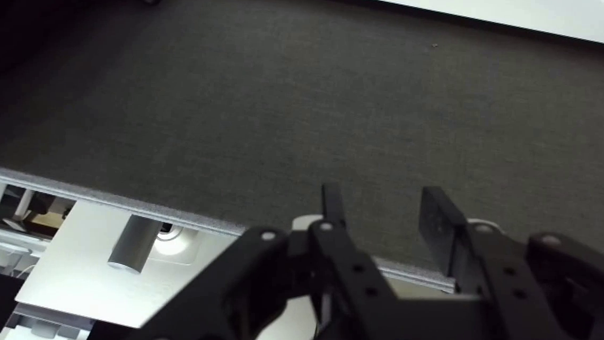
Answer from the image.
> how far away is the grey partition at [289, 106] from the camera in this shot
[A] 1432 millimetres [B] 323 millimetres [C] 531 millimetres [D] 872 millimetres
C
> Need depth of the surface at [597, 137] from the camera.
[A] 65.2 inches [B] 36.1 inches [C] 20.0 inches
C
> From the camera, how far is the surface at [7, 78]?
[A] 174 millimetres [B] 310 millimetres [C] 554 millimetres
C
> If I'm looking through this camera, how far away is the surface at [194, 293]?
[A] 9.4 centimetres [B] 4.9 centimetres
A
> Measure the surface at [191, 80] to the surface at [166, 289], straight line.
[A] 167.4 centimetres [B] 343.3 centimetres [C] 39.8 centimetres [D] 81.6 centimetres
C
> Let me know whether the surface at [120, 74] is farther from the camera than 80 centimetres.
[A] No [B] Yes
A
